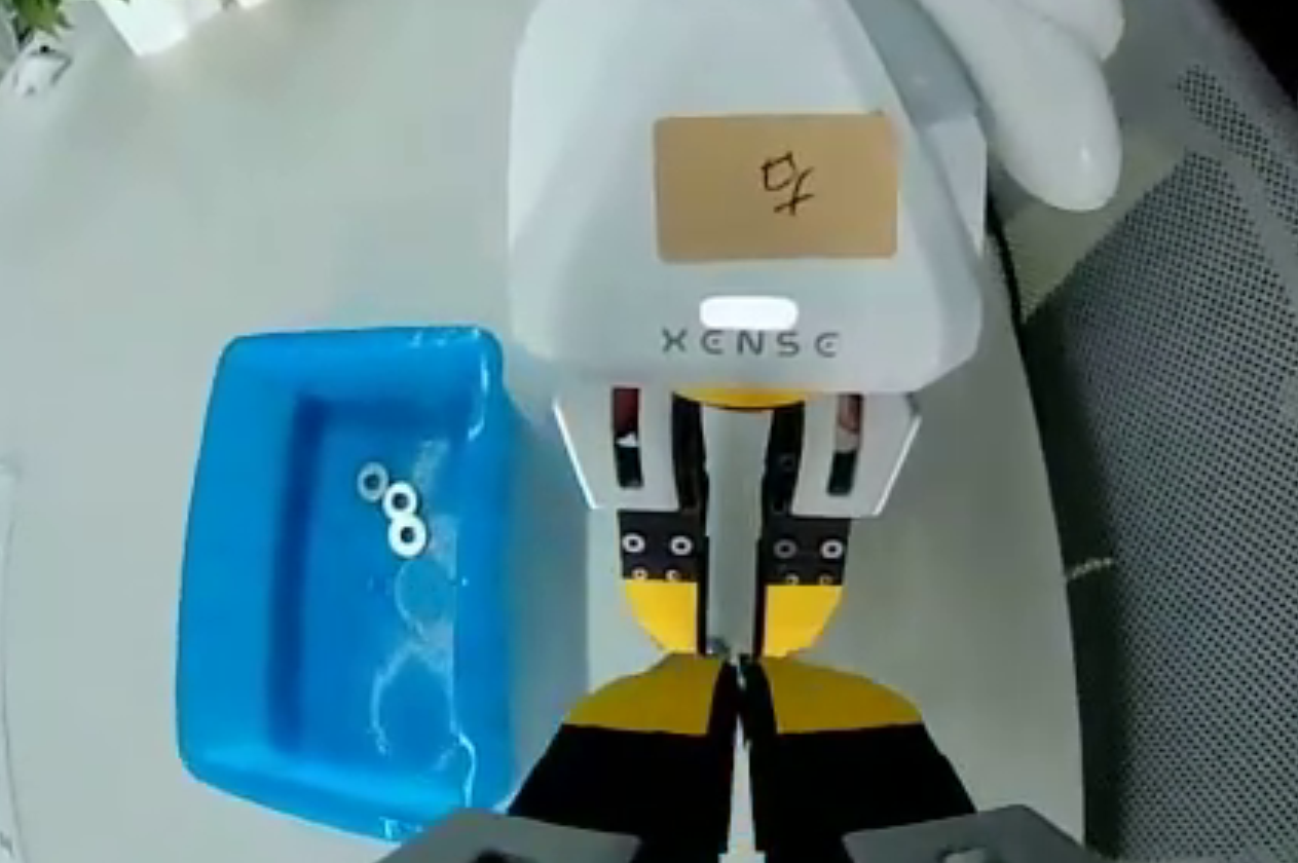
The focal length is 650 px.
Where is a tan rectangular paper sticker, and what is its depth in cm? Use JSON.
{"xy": [747, 186], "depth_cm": 6.6}
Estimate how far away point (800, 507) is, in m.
0.157
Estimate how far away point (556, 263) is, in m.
0.071
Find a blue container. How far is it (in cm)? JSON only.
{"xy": [343, 670], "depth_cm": 19.4}
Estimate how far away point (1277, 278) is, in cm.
19.4
